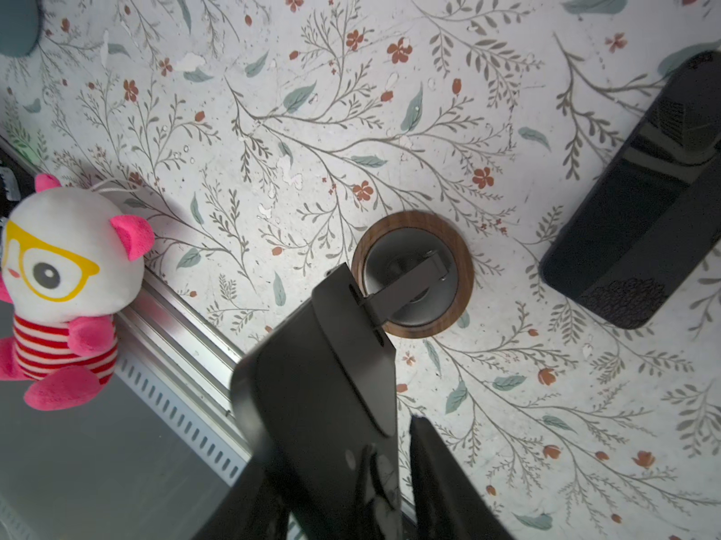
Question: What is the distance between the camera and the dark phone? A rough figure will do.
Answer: 174 millimeters.

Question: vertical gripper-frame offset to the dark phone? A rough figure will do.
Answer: 61 millimeters up.

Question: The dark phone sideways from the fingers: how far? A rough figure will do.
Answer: 204 millimeters to the right.

